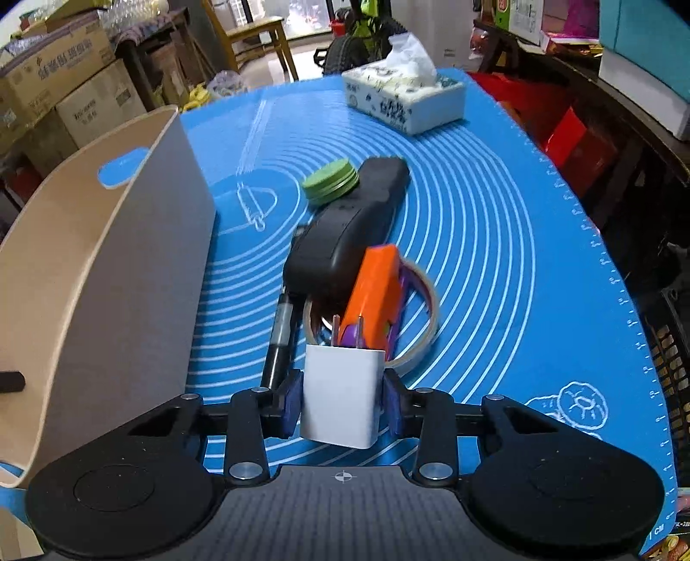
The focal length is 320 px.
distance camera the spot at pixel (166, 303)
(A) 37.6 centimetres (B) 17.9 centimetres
B
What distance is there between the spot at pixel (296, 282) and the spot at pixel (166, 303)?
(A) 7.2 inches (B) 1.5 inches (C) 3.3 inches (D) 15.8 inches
C
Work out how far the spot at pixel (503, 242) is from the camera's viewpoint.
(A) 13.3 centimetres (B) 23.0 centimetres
B
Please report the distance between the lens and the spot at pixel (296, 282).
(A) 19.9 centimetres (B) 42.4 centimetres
A
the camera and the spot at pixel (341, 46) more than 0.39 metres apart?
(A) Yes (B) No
A
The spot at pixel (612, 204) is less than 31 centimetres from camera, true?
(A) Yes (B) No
B
